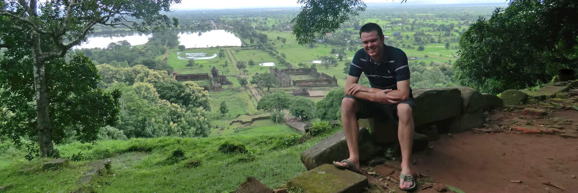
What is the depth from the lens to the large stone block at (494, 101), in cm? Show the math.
Opposite edges: (484, 104), (503, 104)
Actual size parallel to the image plane ≈ 27.6 cm
Size in pixels = 503 - 484 = 19 px
Focal length ≈ 340 px
Distance from the camera = focal length · actual size / size in pixels = 340 · 27.6 / 19 = 493.9 cm
